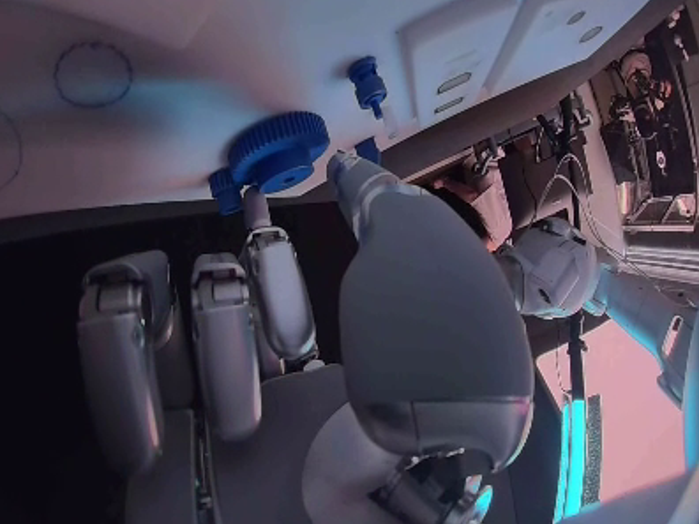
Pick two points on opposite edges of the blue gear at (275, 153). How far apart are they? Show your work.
True size ≈ 5.6 cm
Edges: (231, 173), (326, 132)
Apparent size = √((326 − 231)² + (173 − 132)²) = 103 px
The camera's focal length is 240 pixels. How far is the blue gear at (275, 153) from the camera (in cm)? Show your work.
Distance from the camera = focal length × true size ÷ apparent size = 240 × 5.6 ÷ 103 = 13.0 cm
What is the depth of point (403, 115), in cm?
17.3
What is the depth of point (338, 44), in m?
0.081
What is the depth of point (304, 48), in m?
0.077
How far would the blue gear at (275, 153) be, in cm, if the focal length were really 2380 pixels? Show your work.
Distance from the camera = focal length × true size ÷ apparent size = 2380 × 5.6 ÷ 103 = 129.4 cm
